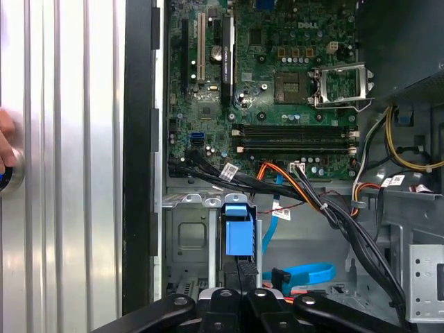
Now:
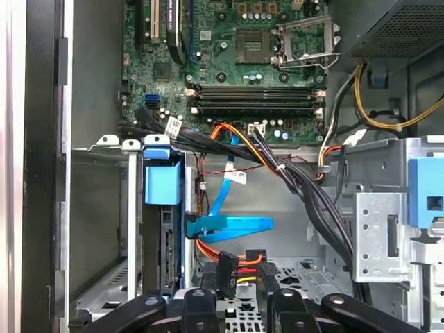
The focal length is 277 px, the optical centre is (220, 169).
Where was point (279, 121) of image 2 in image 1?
[316, 159]
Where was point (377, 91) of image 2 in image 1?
[403, 129]
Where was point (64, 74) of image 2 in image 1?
[155, 142]
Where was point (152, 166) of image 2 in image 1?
[231, 221]
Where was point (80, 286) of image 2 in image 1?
hidden
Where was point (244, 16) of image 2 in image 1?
[283, 60]
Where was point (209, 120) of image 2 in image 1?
[251, 157]
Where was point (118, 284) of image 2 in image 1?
hidden
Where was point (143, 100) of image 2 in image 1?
[188, 138]
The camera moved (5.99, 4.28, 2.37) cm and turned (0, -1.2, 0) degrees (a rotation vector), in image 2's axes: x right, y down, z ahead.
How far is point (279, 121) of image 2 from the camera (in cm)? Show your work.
In image 1: (316, 159)
Lens distortion: small
Corrected for the turn = (316, 159) rotated by (0, 1.2, 0) degrees = (323, 159)
Shift in x = 323 - 279 = 44 px
Pixels from centre = 323 - 220 = 103 px
Depth = (focal length · move right - pixels from centre · move ahead) / shift = (277 · 5.99 - 103 · 2.37) / 44 = (1659.23 - 244.11) / 44 = 1415.12 / 44 = 32.2 cm
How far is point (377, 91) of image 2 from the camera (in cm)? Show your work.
In image 1: (403, 129)
Lens distortion: small
Corrected for the turn = (403, 129) rotated by (0, 1.2, 0) degrees = (411, 128)
Shift in y = 128 - 91 = 37 px
Pixels from centre = 128 - 169 = -41 px
Depth = (focal length · move down - pixels from centre · move ahead) / shift = (277 · 4.28 - (-41) · 2.37) / 37 = (1185.56 - (-97.17)) / 37 = 1282.73 / 37 = 34.7 cm
